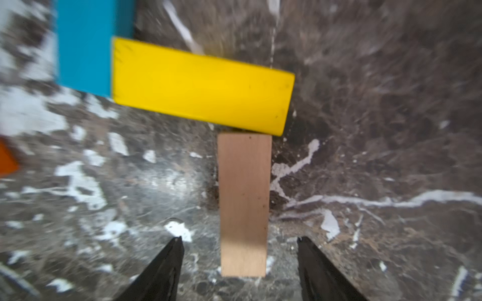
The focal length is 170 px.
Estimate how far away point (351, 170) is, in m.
0.110
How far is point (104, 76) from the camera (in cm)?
8.5
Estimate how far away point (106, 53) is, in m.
0.082
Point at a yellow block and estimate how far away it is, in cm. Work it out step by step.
Position in the image: (168, 80)
Endpoints: (113, 69), (288, 105)
Size in pixels = sqrt((288 - 113)^2 + (105 - 69)^2) = 179 px
Physical size ≈ 8.9 cm
Distance = focal length * physical size / size in pixels = 170 * 8.9 / 179 = 8.5 cm
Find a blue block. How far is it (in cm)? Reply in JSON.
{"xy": [91, 21], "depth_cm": 7.9}
